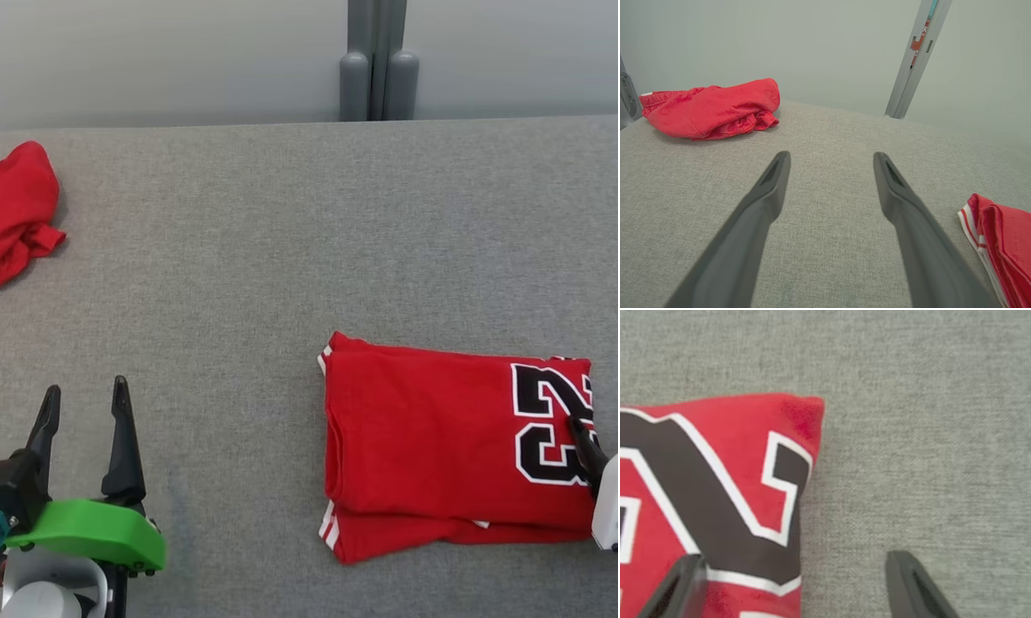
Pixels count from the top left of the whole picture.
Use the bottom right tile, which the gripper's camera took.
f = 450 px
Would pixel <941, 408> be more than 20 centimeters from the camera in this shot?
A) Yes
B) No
B
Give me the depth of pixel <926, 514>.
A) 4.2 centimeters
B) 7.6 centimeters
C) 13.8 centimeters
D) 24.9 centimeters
C
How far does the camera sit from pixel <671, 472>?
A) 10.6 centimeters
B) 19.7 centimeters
A
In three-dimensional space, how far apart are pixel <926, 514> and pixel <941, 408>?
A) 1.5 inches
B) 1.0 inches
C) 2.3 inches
A
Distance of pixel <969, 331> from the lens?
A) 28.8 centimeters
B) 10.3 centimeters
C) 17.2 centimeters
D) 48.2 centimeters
C
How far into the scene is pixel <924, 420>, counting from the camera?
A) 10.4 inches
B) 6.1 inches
B
